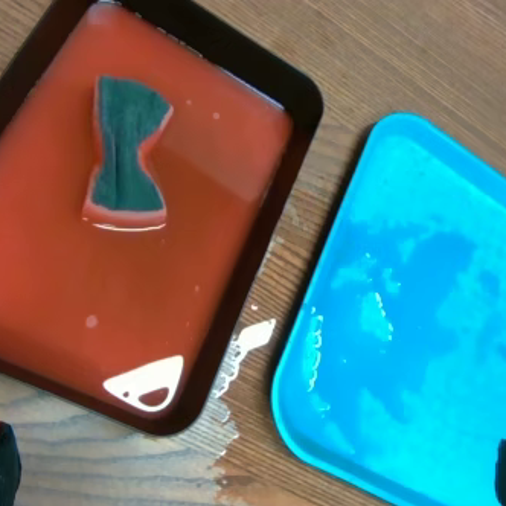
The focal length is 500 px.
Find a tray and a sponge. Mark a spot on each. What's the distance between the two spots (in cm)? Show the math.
Tray: pixel (479, 329), depth: about 42.4 cm
Sponge: pixel (133, 112), depth: about 31.2 cm
Difference in the image plane: about 30.7 cm
Depth difference = 42.4 - 31.2 = 11.2 cm
Distance = sqrt(difference in the image plane^2 + depth difference^2) = sqrt(30.7^2 + 11.2^2) = 32.7 cm
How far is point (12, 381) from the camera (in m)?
0.28
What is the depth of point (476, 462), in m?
0.40
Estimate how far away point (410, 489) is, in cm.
37.0
